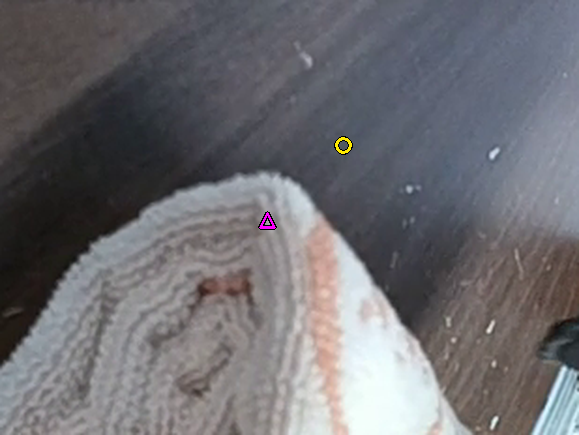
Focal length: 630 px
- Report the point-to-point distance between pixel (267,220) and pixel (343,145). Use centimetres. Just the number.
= 5.9
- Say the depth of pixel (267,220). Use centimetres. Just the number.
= 7.7
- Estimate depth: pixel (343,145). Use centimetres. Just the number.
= 13.2
